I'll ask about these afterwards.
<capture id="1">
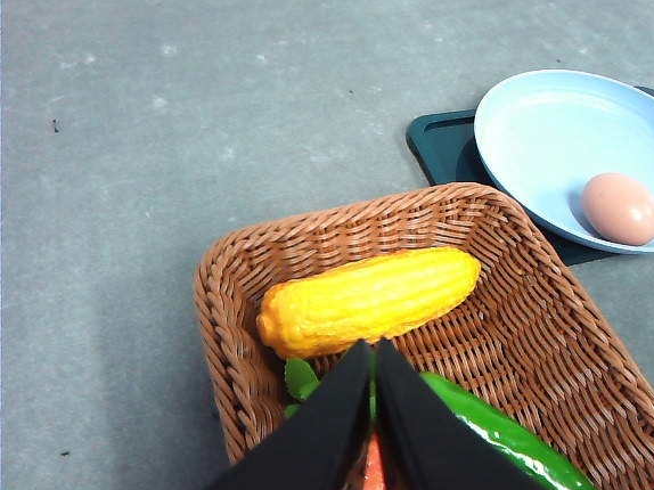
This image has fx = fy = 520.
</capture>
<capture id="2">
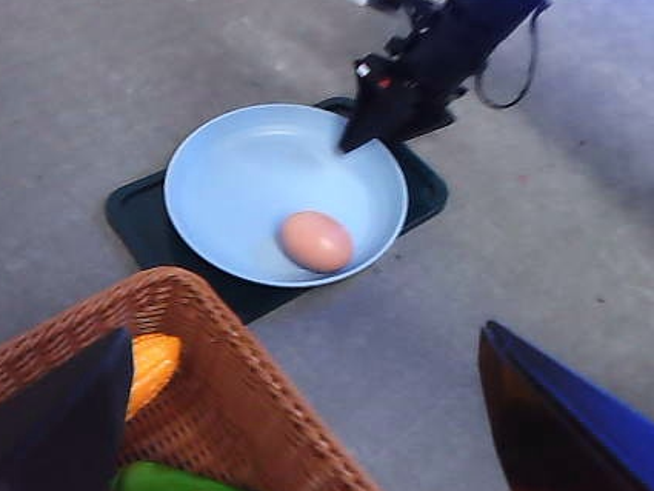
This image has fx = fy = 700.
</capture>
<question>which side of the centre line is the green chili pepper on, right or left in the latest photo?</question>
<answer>left</answer>
